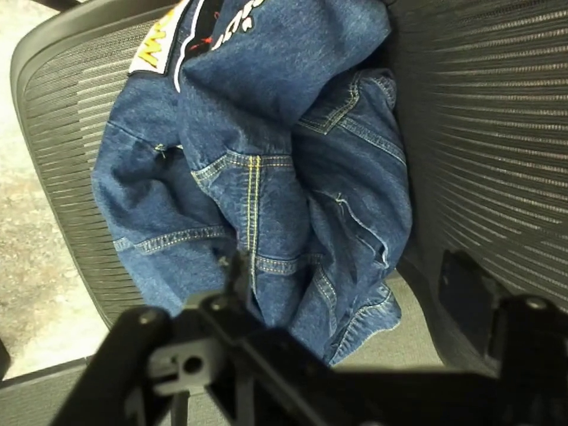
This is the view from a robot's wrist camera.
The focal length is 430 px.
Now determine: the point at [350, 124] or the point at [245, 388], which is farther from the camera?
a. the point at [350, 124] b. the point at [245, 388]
a
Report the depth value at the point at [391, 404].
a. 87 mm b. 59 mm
a
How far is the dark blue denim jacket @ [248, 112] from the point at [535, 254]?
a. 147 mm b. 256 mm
b
